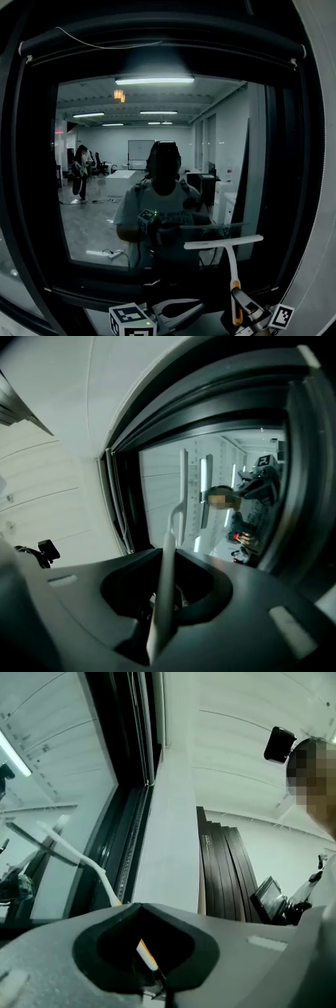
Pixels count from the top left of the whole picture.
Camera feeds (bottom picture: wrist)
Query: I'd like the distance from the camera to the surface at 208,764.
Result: That's 59.6 inches.
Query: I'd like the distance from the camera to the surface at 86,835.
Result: That's 17.8 inches.
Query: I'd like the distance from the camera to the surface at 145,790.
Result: That's 23.9 inches.
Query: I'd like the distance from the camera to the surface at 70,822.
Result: That's 20.4 inches.
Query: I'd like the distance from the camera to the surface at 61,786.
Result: That's 65.3 inches.
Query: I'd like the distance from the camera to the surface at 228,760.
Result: That's 56.2 inches.
